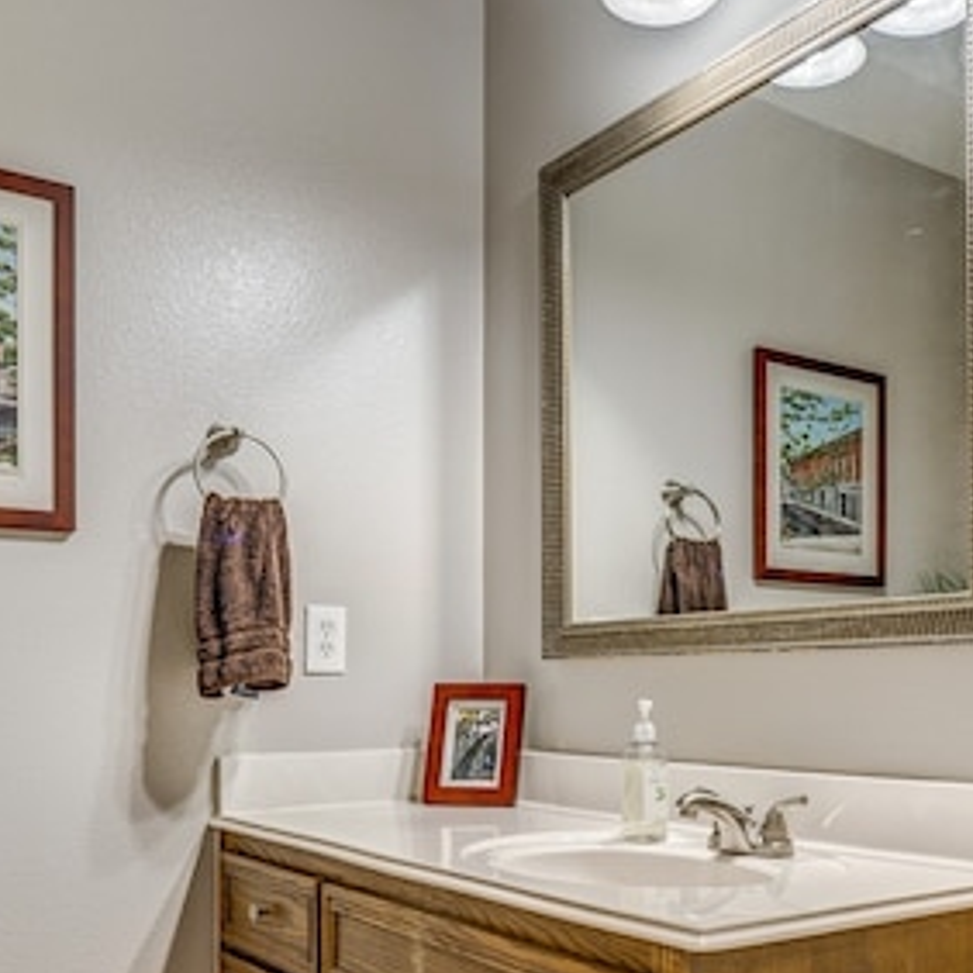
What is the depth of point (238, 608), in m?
2.027
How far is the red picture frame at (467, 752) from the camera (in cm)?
225.4
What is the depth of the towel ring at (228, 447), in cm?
213.9
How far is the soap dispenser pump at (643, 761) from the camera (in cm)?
180.4
